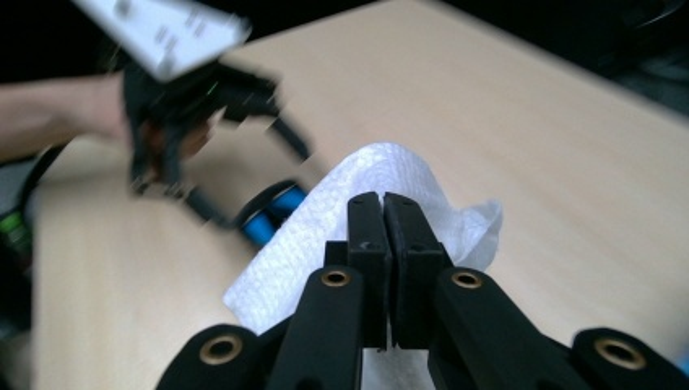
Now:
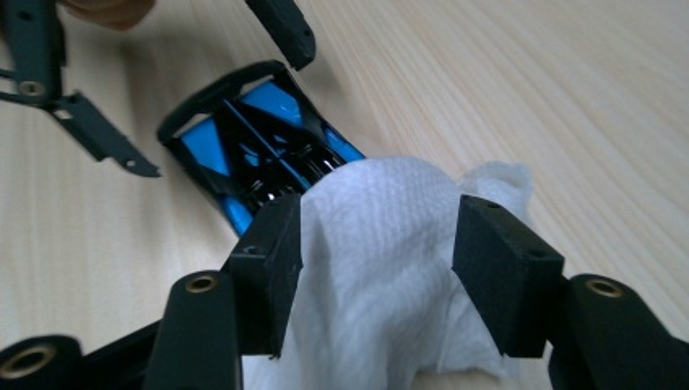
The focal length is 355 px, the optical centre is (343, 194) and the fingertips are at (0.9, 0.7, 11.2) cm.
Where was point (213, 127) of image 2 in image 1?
[265, 217]
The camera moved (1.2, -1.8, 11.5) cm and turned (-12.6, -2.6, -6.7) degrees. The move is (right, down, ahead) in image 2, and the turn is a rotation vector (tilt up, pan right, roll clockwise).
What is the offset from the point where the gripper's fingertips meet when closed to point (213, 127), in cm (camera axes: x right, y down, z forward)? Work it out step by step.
Match in image 1: (265, 217)
Lens distortion: small
Corrected for the turn = (265, 217) rotated by (12.6, 2.6, 6.7) degrees = (283, 130)
Disparity in x = 283 - 213 = 70 px
Pixels from centre = 283 - 343 = -60 px
Depth = (focal length * move right - pixels from centre * move ahead) / disparity = (355 * 1.2 - (-60) * 11.5) / 70 = (426 - (-690)) / 70 = 1116 / 70 = 15.9 cm
Right of the camera = (x - centre x) * depth / focal length = (213 - 343) * 15.9 / 355 = -5.8 cm
Down from the camera = (y - centre y) * depth / focal length = (127 - 194) * 15.9 / 355 = -3.0 cm
Offset = (right, down, depth) - fingertips = (-5.8, -3.0, 15.9) - (0.9, 0.7, 11.2) = (-6.7, -3.7, 4.7) cm
Would the fingertips close on that exact spot? no
